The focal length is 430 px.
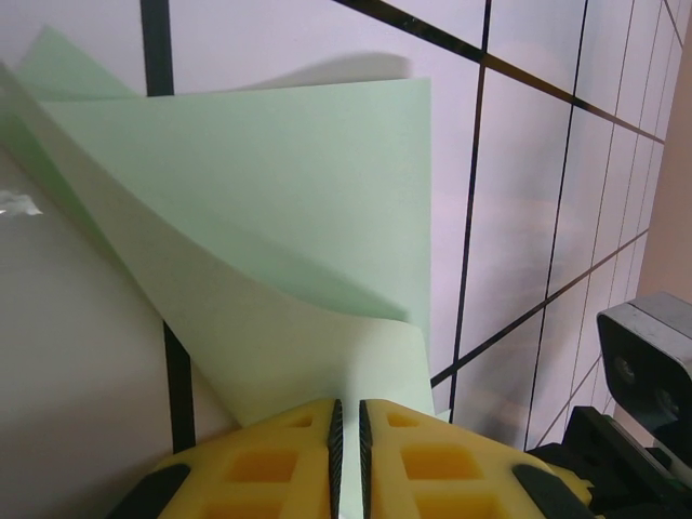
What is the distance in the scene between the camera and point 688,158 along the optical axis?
518mm

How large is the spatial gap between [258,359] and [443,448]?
0.036m

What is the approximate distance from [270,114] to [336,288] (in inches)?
1.54

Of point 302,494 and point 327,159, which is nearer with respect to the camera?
point 302,494

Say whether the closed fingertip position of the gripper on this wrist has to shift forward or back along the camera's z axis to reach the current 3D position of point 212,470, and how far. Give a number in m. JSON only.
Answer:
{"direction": "back", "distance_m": 0.031}

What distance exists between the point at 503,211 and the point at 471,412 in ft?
0.262

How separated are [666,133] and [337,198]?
1.833 feet

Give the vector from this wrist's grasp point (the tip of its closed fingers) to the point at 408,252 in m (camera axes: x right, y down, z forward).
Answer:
(0.016, -0.037, 0.020)

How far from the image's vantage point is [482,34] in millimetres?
124

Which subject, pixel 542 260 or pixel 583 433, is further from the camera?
pixel 542 260

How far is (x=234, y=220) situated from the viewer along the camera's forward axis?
2.80 inches

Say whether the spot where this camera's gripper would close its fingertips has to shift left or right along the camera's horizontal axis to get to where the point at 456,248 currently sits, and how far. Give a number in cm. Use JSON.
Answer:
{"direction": "right", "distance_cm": 3.4}

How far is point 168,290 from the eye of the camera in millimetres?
64

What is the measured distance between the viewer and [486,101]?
0.433ft

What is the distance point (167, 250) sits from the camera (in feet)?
0.207

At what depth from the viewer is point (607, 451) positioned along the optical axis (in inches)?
6.55

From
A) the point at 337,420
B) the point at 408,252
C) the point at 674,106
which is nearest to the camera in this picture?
the point at 337,420

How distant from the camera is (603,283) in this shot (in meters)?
0.343

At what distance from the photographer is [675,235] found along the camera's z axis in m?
0.540

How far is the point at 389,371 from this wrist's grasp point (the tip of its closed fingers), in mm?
22

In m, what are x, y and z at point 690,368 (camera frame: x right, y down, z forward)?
(0.097, 0.030, 0.118)

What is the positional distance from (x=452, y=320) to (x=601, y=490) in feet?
0.277

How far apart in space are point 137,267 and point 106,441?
0.026 metres

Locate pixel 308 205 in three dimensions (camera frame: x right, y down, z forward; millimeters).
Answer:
(-7, -11, 83)

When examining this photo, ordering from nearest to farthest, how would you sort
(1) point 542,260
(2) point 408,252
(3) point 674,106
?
(2) point 408,252, (1) point 542,260, (3) point 674,106

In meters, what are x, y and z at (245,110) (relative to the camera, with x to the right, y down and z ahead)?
(-0.016, -0.025, 0.069)

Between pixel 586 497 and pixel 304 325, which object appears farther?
pixel 586 497
